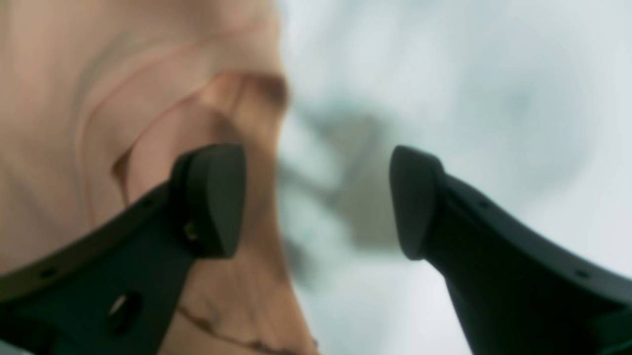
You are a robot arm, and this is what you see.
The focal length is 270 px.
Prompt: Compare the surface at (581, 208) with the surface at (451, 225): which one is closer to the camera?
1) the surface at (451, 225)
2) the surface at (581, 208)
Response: 1)

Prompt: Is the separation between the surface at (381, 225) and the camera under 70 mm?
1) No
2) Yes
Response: 1)

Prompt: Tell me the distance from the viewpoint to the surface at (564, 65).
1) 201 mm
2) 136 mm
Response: 2)

